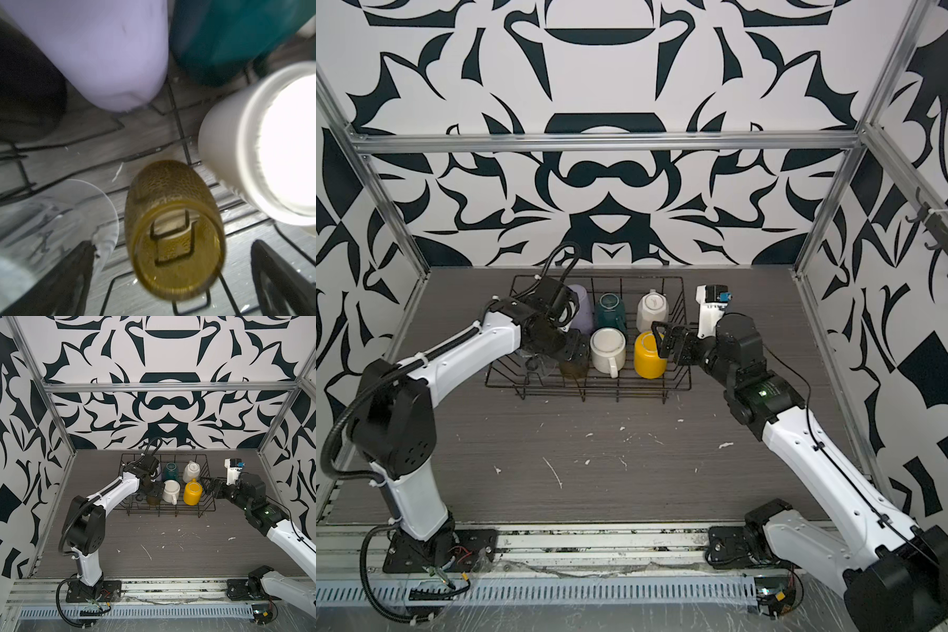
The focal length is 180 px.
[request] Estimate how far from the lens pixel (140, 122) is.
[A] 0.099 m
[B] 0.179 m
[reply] [B]
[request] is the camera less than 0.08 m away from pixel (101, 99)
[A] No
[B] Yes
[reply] [A]
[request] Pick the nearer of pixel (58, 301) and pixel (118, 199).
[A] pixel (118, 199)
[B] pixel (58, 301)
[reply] [B]
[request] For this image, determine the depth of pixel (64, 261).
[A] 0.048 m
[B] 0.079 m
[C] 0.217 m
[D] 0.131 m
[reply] [B]
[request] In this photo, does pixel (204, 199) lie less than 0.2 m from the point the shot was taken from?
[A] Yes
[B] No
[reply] [A]
